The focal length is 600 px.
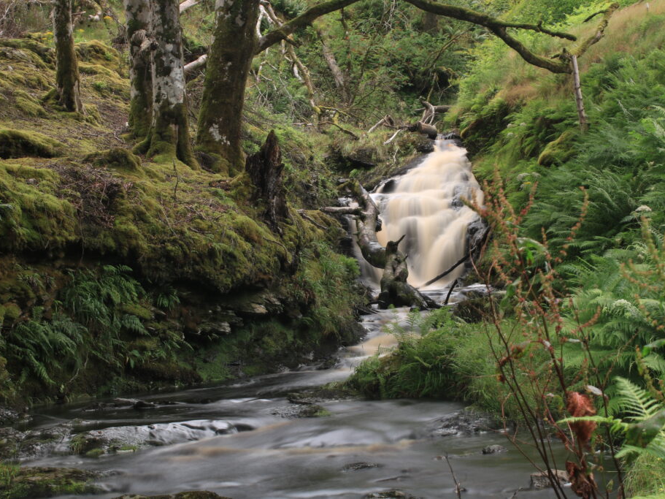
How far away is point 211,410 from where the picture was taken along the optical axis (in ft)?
19.7

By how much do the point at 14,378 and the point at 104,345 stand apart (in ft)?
3.36

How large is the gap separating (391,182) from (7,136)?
10578 mm

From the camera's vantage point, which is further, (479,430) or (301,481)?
(479,430)

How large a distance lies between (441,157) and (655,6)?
21.8ft

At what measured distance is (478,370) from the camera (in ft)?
20.0

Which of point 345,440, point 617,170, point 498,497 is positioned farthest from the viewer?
point 617,170

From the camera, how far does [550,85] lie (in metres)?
14.2

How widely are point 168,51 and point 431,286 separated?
7016 millimetres

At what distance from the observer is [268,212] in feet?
30.2

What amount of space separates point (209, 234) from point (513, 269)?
6.14 m

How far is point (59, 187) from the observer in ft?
22.8

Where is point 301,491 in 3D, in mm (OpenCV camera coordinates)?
(-205, 1581, 3920)

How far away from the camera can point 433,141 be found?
20130 millimetres

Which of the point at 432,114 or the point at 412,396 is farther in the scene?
the point at 432,114

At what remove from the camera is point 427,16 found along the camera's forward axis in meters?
28.9

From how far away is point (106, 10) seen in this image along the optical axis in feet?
60.2

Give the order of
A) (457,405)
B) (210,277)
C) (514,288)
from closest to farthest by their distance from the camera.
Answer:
1. (514,288)
2. (457,405)
3. (210,277)

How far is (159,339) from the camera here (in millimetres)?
7104

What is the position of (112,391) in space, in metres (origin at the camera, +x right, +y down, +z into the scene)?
(-2.44, 1.57, 6.66)

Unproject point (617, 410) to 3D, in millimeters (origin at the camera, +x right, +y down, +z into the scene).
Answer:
(1838, 1037, 3831)

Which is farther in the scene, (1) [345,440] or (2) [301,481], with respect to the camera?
(1) [345,440]

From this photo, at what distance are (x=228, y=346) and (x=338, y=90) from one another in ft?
59.0
